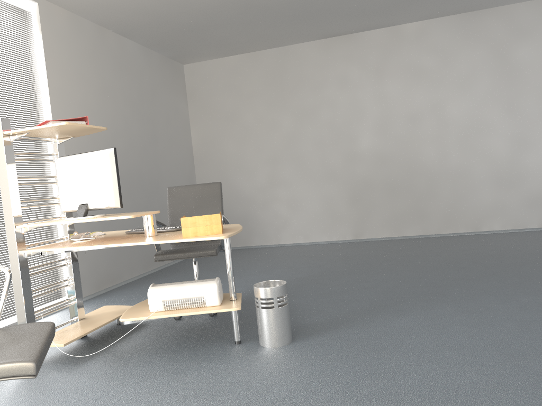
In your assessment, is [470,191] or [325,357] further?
[470,191]

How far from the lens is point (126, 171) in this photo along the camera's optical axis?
5671 millimetres

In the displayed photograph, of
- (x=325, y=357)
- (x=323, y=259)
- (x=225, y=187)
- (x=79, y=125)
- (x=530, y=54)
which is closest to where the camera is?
(x=325, y=357)

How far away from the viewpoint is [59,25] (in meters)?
4.74

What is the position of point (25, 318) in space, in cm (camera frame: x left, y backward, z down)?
(155, -295, 73)

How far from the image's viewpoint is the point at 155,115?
21.2 ft

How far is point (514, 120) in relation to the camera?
6227 mm

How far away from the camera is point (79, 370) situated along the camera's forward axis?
9.13 ft

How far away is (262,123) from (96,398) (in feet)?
17.5

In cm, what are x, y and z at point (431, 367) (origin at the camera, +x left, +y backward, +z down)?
(-79, -233, 82)

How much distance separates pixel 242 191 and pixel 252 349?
4.63 meters

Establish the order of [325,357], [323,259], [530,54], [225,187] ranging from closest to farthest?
[325,357] < [323,259] < [530,54] < [225,187]

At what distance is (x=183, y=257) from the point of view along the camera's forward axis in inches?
140

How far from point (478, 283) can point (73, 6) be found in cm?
467

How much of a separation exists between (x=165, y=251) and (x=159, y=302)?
84 cm

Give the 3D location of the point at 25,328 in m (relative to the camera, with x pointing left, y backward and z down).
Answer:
(0.92, -1.75, 0.47)

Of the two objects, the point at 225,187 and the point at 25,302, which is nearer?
the point at 25,302

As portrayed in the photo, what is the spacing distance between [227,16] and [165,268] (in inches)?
129

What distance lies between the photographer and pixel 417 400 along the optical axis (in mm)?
2013

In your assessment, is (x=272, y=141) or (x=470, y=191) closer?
(x=470, y=191)

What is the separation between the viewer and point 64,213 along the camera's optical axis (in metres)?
3.37

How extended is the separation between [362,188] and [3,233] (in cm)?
461

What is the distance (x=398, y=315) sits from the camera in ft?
10.6
